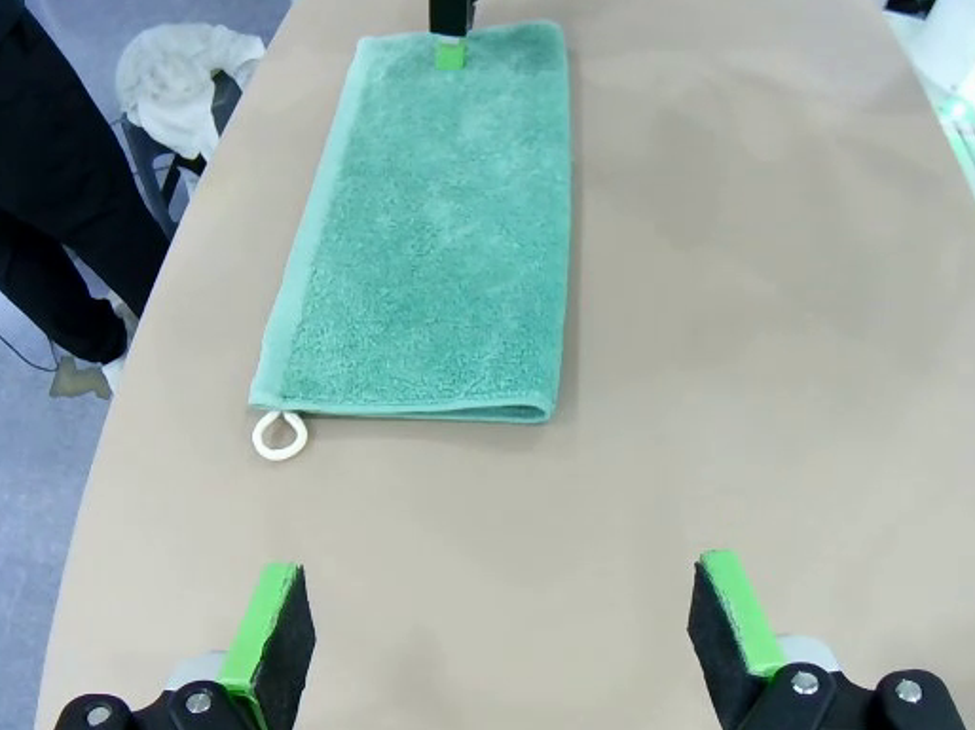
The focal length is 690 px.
The green towel: how wide?
17.7 cm
